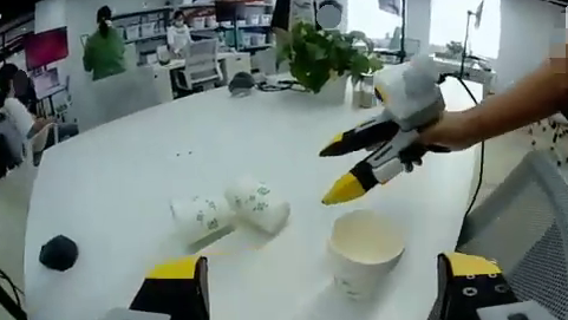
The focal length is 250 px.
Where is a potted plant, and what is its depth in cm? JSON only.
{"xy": [321, 56], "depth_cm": 79.4}
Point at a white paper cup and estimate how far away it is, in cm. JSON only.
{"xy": [366, 247], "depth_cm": 21.2}
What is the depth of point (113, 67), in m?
1.563
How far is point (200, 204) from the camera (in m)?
0.308
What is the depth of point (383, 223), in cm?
23.7
